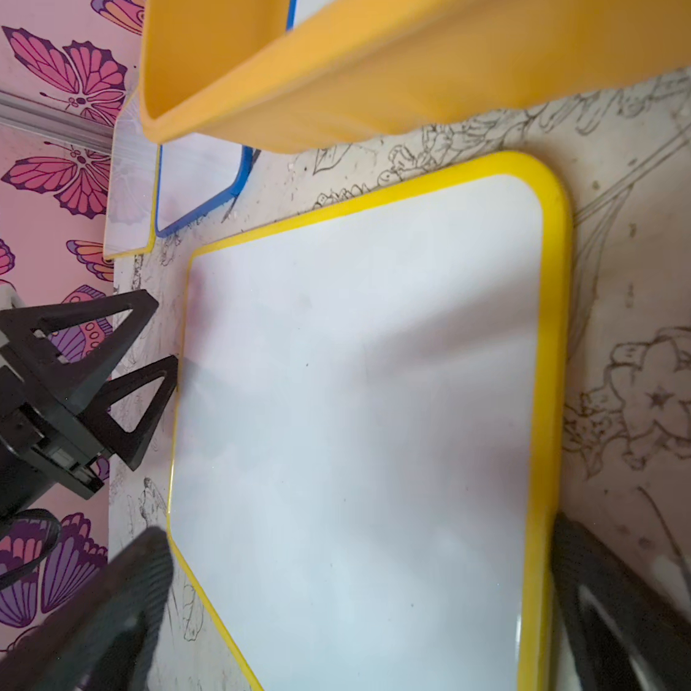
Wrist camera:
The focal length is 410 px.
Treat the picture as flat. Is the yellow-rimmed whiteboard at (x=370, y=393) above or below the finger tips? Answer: Above.
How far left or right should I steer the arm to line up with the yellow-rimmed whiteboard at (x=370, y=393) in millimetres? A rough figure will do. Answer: 3 to the right
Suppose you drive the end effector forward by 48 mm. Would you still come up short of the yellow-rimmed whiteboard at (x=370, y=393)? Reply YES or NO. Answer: YES.
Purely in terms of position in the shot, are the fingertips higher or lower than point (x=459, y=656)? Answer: Higher.
